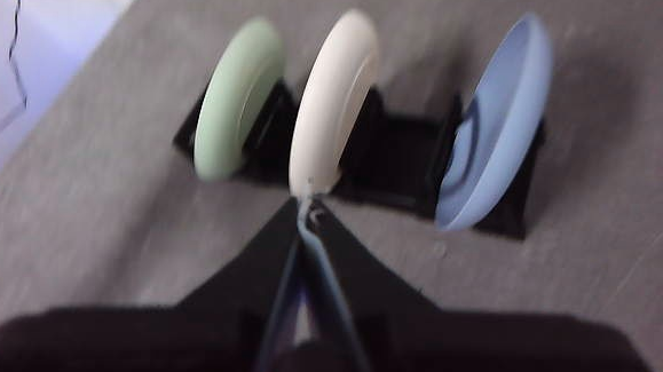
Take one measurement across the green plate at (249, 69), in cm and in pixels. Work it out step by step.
Physical size: about 18.1 cm
Edges: (202, 177), (269, 24)
Size in the image = sqrt((269 - 202)^2 + (177 - 24)^2) = 167 px
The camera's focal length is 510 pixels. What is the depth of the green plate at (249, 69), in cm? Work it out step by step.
Distance = focal length * physical size / size in the image = 510 * 18.1 / 167 = 55.3 cm
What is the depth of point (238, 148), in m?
0.561
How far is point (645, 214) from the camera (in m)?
0.442
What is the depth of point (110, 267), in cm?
66.1
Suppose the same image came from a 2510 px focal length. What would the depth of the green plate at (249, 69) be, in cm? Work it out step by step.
Distance = focal length * physical size / size in the image = 2510 * 18.1 / 167 = 272.0 cm
